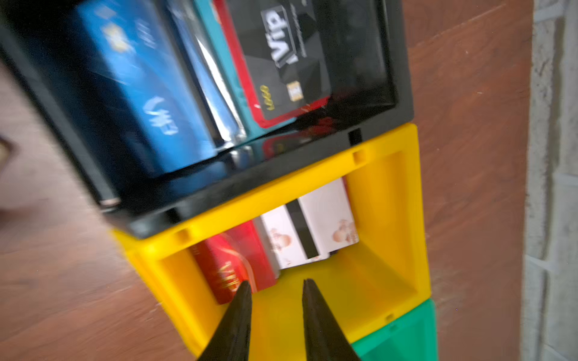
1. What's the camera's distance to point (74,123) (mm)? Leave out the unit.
104
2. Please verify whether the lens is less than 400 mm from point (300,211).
Yes
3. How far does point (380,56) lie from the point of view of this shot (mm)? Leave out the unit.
96
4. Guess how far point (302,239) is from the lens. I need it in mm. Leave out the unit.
176
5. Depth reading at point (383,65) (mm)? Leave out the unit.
96
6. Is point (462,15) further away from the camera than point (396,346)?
No
